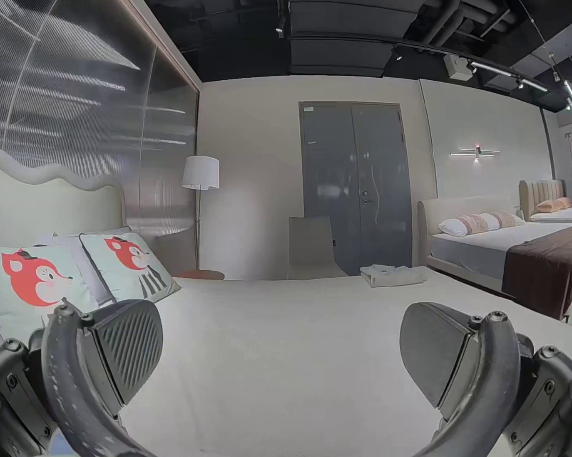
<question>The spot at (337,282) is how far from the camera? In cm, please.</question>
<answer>125.1 centimetres</answer>
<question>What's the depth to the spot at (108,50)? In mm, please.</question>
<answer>1012 millimetres</answer>
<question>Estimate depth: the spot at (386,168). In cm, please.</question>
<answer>286.7 centimetres</answer>
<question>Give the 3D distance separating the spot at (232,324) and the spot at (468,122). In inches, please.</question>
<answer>163.0 inches</answer>
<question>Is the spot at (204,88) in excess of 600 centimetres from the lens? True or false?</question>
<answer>false</answer>
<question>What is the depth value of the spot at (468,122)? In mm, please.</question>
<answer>2761 millimetres</answer>
